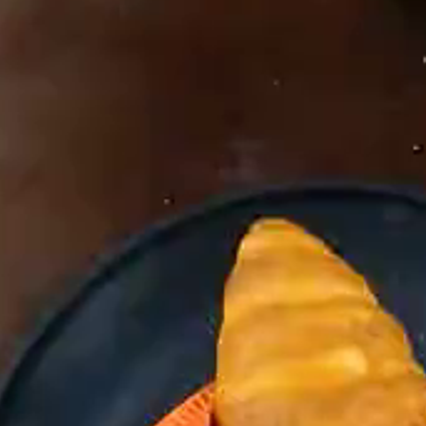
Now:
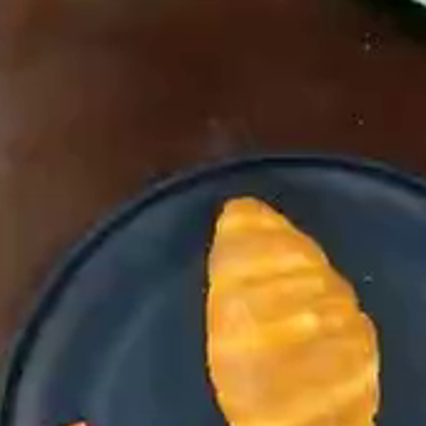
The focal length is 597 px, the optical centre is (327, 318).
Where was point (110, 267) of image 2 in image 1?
[110, 315]
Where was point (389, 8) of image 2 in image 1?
out of view
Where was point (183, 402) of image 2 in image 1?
out of view
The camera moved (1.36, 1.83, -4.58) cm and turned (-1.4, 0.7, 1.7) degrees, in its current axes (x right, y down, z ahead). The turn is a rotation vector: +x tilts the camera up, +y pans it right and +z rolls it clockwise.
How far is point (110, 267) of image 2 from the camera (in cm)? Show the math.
Match in image 1: (110, 315)
Lens distortion: small
With the camera's turn undone = (110, 315) rotated by (1.4, -0.7, -1.7) degrees = (101, 307)
Shift in y = 307 - 267 = 40 px
Pixels from centre = 307 - 318 = -11 px
Depth = (focal length · move down - pixels from centre · move ahead) / shift = (597 · 1.83 - (-11) · (-4.58)) / 40 = (1092.51 - 50.38) / 40 = 1042.13 / 40 = 26.1 cm
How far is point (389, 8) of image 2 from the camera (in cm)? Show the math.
Match in image 1: out of view, so can't triangulate
Estimated depth ≈ 28.4 cm
